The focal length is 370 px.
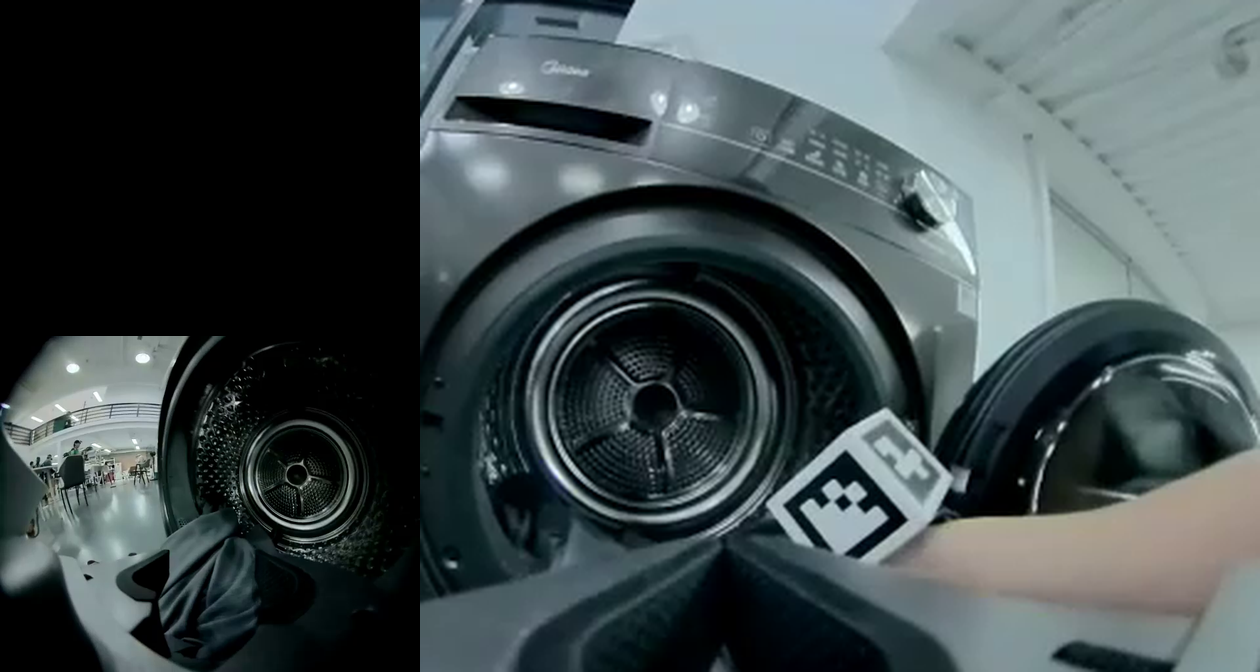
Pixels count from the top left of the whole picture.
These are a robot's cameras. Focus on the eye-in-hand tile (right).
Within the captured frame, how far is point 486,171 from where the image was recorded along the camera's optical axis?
0.189m

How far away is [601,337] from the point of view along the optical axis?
628mm

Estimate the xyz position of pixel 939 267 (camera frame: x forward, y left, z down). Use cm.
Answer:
(41.6, -10.9, -7.2)

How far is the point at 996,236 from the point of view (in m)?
1.968

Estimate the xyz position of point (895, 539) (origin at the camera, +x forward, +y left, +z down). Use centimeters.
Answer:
(18.8, -3.4, 10.6)

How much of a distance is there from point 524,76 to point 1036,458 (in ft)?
1.898

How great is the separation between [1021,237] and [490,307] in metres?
2.338

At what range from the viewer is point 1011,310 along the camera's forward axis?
1.959 m

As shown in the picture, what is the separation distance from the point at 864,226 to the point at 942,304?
12.3 cm

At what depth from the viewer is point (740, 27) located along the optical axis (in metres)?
1.372

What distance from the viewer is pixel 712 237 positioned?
293mm

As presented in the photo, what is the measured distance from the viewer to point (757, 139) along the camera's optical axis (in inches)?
12.15

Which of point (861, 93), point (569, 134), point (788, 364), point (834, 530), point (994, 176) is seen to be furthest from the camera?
point (994, 176)

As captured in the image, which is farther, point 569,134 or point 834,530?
point 569,134

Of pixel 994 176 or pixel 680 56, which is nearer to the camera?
pixel 680 56

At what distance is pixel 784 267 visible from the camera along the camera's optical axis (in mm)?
327

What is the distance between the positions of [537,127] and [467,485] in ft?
0.980
